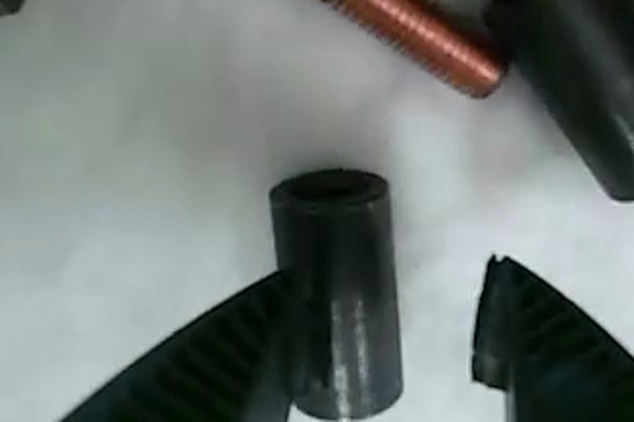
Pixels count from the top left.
**Could you tell me how long the short black sleeve is in the real world? Answer in cm. A rough figure will do. Format: JSON**
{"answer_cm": 4}

**is the short black sleeve thinner than 4 cm across
Format: JSON**
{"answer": true}

**depth of the short black sleeve
Answer in cm. A rough figure will do. Format: JSON**
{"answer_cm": 14}

